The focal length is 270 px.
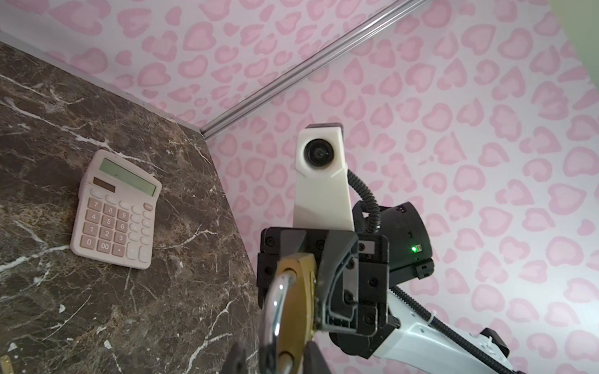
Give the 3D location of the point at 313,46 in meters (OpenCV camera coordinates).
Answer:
(0.033, -0.357, 0.763)

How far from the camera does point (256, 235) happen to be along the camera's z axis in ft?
2.784

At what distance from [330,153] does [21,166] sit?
36.8cm

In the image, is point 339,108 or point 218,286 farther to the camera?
point 339,108

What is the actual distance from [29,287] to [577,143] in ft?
3.452

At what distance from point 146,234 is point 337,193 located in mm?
345

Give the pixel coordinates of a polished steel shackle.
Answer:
(275, 316)

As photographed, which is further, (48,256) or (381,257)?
(48,256)

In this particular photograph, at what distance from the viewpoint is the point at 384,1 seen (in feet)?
2.429

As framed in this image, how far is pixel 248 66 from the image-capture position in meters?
0.707

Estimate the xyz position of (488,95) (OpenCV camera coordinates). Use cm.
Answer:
(47.1, -21.3, 74.5)

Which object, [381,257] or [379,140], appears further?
[379,140]

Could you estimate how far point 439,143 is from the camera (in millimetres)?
762

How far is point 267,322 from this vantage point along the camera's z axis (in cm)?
10.0

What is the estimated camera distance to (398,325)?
28.8 cm

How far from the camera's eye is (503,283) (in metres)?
0.720

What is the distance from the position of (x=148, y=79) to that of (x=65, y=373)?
1.728 feet

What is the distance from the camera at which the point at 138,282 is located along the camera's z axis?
0.379 meters
